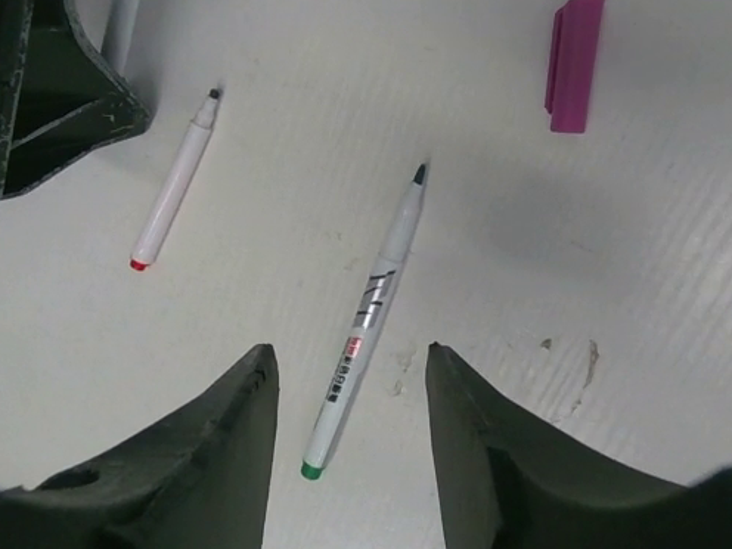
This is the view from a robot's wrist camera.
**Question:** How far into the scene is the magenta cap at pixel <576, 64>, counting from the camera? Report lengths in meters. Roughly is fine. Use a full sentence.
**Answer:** Looking through the camera, the magenta cap at pixel <576, 64> is about 0.20 m away.

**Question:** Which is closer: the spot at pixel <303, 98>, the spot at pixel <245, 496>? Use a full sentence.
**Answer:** In the comparison between the spot at pixel <303, 98> and the spot at pixel <245, 496>, the closer to the camera is the spot at pixel <245, 496>.

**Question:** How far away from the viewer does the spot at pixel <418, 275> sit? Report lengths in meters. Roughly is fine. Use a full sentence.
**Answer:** The spot at pixel <418, 275> lies at roughly 0.24 m from the camera.

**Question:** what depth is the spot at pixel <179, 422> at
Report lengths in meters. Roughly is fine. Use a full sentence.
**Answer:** Relative to the camera, the spot at pixel <179, 422> sits at a depth of 0.09 m.

